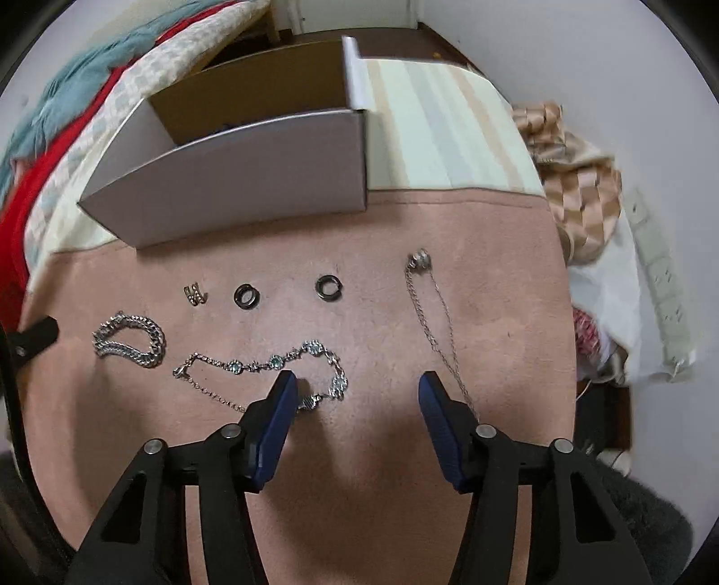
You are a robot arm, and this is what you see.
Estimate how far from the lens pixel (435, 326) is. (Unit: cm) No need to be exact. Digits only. 14
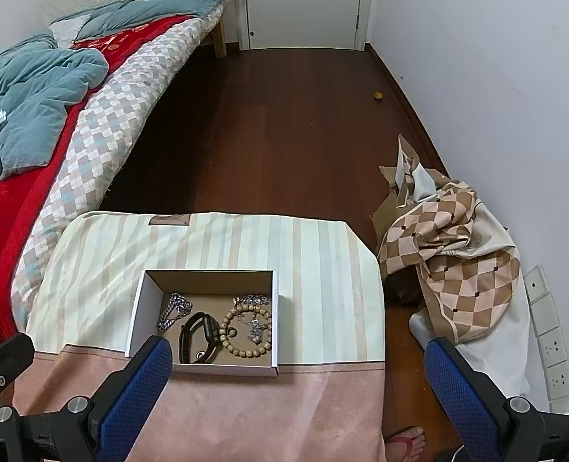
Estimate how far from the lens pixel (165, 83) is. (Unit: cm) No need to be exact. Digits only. 96
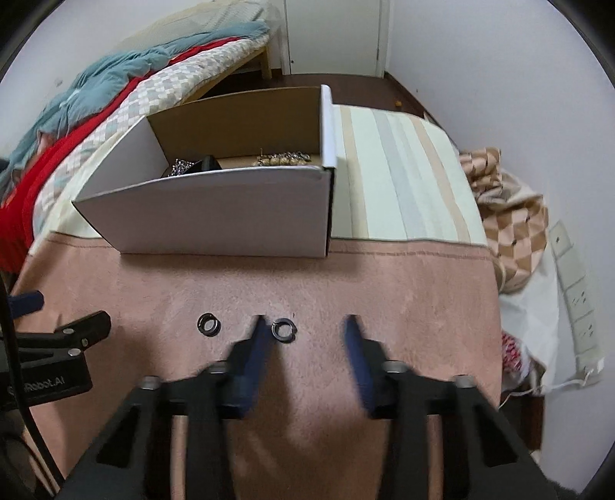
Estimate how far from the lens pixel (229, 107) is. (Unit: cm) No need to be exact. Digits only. 17
